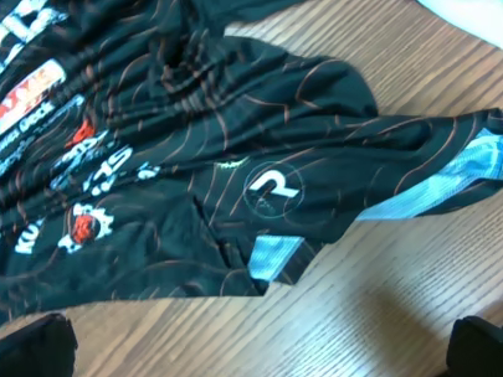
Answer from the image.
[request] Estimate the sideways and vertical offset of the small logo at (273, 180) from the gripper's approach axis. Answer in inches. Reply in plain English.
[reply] The alignment correction needed for the small logo at (273, 180) in the tool frame is 0.3 in to the right and 2.0 in down.
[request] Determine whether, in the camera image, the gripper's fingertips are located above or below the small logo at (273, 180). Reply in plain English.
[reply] The gripper's fingertips appear below the small logo at (273, 180) in the camera image.
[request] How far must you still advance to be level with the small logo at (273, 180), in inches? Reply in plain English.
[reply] Along the gripper's pointing direction, the small logo at (273, 180) lies ahead of the fingertips by 8.3 in.
